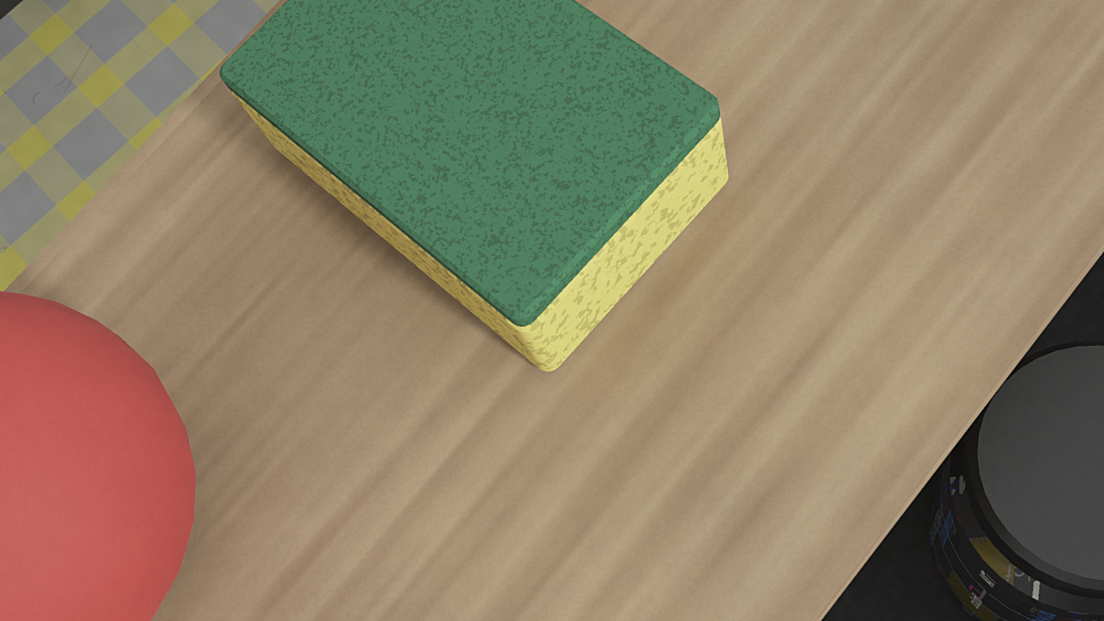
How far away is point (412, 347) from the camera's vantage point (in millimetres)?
303

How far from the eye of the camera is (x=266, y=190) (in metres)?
0.33

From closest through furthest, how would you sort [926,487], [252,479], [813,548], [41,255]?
1. [813,548]
2. [252,479]
3. [41,255]
4. [926,487]

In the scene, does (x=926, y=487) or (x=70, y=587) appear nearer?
(x=70, y=587)

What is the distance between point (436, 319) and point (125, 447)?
0.08 meters

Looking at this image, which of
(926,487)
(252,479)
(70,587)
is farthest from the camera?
(926,487)

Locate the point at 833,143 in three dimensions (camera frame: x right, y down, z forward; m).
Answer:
(0.064, -0.038, 0.302)

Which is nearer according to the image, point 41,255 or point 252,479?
point 252,479

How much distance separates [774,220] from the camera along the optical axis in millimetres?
298

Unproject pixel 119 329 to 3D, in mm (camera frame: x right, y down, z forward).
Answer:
(-103, 4, 318)

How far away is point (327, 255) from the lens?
0.32m

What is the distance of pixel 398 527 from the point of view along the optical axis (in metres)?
0.29

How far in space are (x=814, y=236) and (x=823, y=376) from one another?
1.28 inches

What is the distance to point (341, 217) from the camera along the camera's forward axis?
318mm

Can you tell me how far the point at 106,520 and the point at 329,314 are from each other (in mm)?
83

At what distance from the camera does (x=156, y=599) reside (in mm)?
262

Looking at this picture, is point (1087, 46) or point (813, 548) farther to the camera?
point (1087, 46)

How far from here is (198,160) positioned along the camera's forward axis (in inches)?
13.06

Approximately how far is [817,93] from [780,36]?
1.8 cm

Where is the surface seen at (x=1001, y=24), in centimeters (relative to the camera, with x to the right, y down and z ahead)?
(10.3, -6.5, 30.6)

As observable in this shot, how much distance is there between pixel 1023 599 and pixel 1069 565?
0.03 m

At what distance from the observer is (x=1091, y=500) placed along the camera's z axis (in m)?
0.32

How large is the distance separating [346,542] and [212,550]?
0.100 ft
